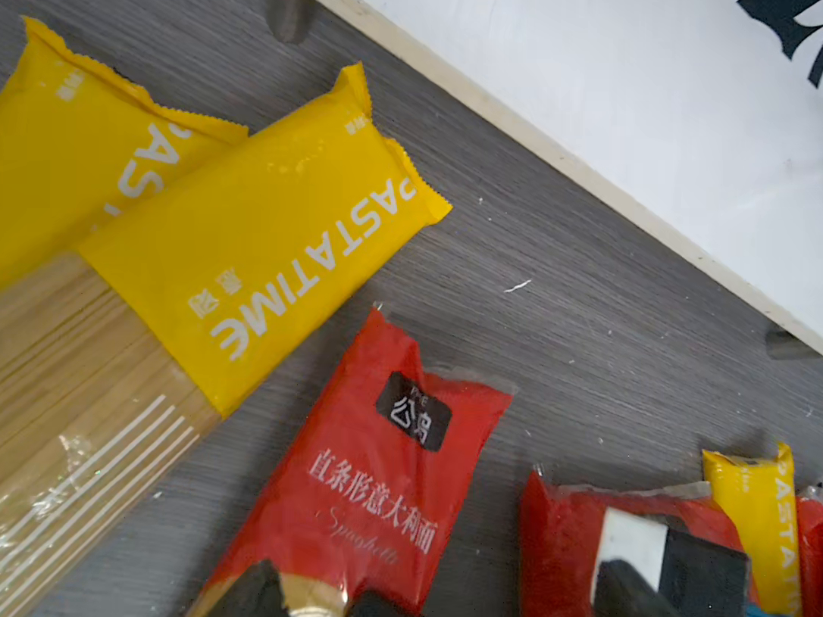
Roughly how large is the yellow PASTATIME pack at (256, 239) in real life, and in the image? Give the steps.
Actual size ≈ 13.5 cm
Edge pixels: (152, 331), (379, 133)
Size in the image = √((379 - 152)² + (331 - 133)²) = 301 px
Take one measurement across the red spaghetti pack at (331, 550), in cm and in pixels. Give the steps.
Actual size ≈ 8.0 cm
Edge pixels: (255, 505), (421, 605)
Size in the image = √((421 - 255)² + (605 - 505)²) = 194 px
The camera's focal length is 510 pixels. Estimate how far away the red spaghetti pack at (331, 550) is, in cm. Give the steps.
Distance from the camera = focal length · actual size / size in the image = 510 · 8.0 / 194 = 21.0 cm
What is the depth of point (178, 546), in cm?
21.3
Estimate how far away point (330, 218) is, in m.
0.236
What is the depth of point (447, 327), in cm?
29.2
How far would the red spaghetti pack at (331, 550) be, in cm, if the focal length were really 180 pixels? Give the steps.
Distance from the camera = focal length · actual size / size in the image = 180 · 8.0 / 194 = 7.4 cm
